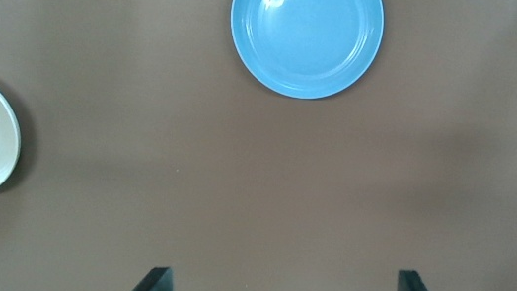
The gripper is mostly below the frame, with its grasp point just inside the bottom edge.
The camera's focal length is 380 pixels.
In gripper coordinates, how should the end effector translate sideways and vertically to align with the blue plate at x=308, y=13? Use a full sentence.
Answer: The sideways and vertical offset from the gripper's axis to the blue plate at x=308, y=13 is 0.6 cm right and 18.9 cm up.
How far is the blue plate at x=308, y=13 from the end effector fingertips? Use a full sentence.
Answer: Measured from the fingertips, the blue plate at x=308, y=13 is 41.9 cm away.
